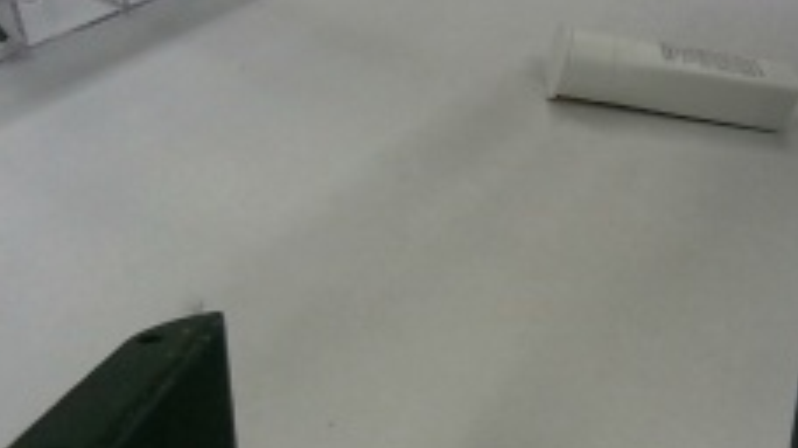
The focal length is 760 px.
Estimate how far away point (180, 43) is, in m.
0.270
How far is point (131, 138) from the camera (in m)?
0.231
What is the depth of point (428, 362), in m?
0.188
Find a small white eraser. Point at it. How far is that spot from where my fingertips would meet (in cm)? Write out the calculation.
Where the fingertips would meet: pixel (523, 344), depth ≈ 11.2 cm
Small white eraser: pixel (698, 82), depth ≈ 26.3 cm
Ahead = object depth - fingertip depth = 26.3 - 11.2 = 15.1 cm
Right of the fingertips ≈ 7.5 cm
Down from the fingertips ≈ -8.2 cm
Total distance = √(ahead² + right² + down²) = √(15.1² + 7.5² + (-8.2)²) = 18.7 cm
